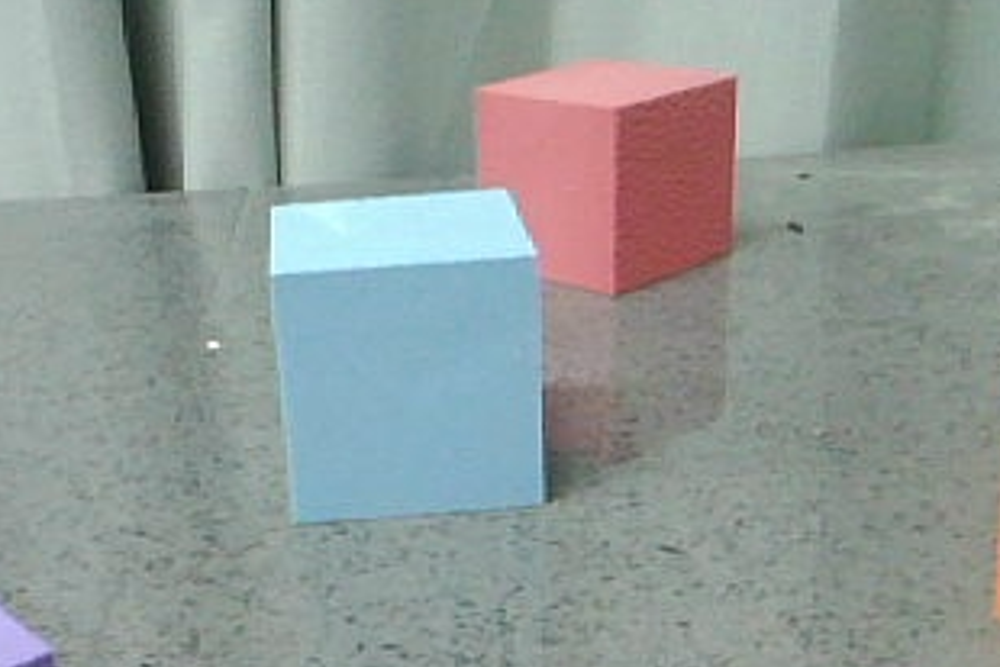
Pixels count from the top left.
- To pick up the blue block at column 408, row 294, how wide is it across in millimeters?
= 58
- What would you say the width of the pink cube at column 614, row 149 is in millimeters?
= 84
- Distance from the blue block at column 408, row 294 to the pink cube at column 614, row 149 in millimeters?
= 169
